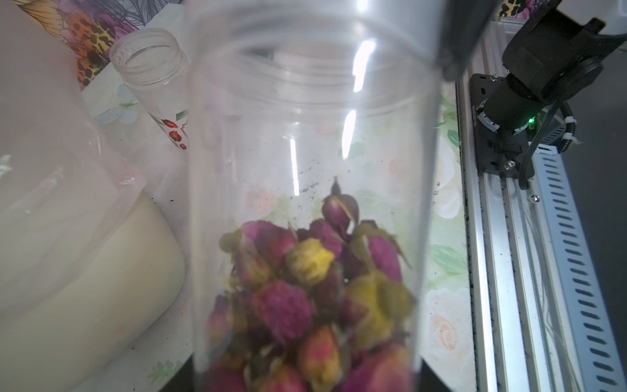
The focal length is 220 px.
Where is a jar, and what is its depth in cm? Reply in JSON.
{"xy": [149, 59], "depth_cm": 21.5}
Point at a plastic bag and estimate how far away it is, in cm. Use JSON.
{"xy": [70, 188], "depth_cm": 10.7}
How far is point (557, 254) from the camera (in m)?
0.272
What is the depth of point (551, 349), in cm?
23.1
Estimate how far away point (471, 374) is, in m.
0.226
